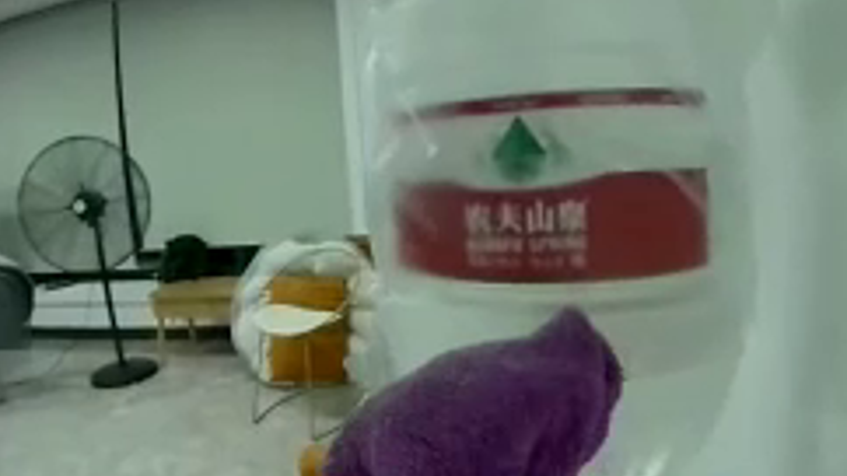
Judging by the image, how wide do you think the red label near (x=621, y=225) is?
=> 48 millimetres
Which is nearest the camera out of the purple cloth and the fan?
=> the purple cloth
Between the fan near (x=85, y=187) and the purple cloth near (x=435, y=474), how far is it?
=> 3365 millimetres
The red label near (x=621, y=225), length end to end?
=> 172 millimetres
